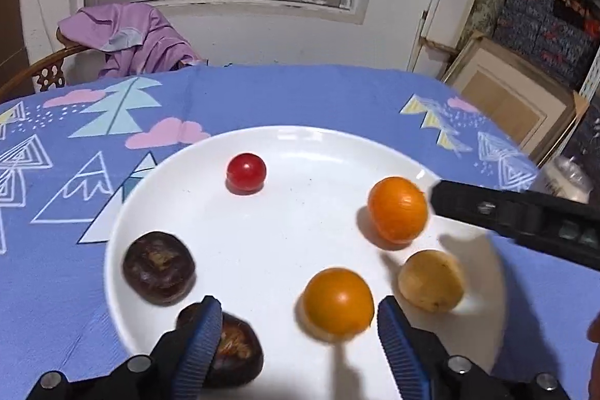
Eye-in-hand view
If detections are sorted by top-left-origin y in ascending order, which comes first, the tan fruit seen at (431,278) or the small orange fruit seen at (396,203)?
The small orange fruit.
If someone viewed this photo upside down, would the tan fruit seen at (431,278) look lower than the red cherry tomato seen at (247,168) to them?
No.
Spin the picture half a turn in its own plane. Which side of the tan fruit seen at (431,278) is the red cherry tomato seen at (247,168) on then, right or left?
Right.
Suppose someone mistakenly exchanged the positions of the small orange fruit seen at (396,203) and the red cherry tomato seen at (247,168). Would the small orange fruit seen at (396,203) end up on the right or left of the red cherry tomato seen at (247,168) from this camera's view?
Left.
